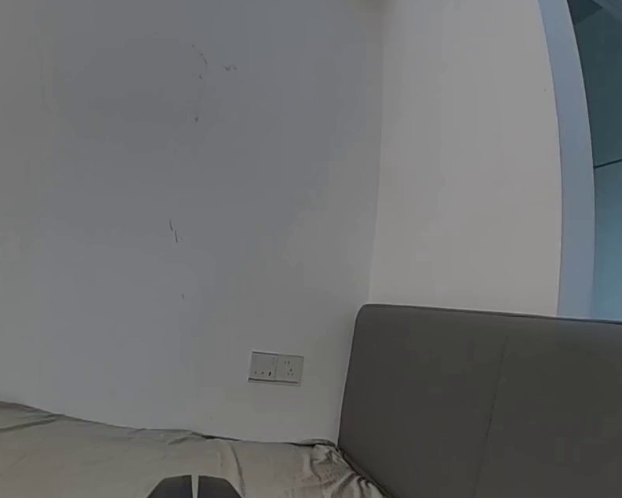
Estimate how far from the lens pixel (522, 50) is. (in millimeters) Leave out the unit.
905
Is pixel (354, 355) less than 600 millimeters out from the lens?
No
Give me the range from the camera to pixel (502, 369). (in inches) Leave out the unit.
30
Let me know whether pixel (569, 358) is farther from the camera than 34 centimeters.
Yes
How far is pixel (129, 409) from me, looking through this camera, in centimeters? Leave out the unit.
126
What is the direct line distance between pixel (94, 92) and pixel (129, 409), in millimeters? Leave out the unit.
1065
